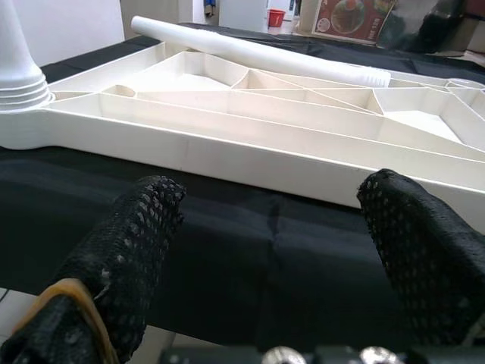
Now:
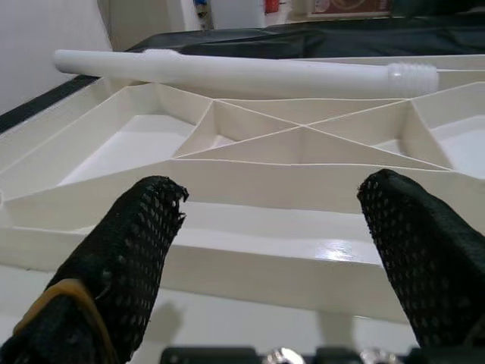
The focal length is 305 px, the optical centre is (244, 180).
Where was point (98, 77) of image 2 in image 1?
[161, 41]
